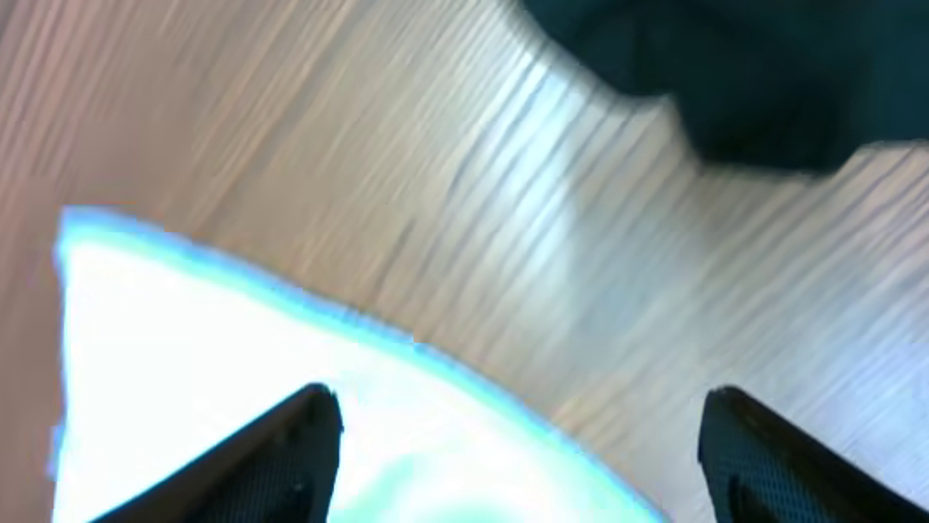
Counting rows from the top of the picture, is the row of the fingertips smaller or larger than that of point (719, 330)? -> Larger.
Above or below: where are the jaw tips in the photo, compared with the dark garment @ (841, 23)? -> Below.
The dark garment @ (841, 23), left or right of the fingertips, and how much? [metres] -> Right 0.127 m.
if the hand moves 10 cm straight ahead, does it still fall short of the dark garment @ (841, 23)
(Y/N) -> Y.
